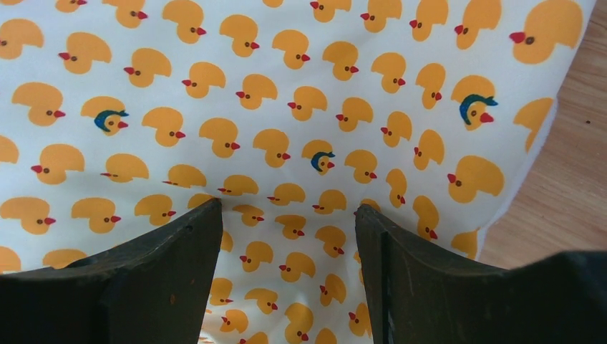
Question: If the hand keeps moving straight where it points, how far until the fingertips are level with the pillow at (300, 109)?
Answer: Approx. 35 mm.

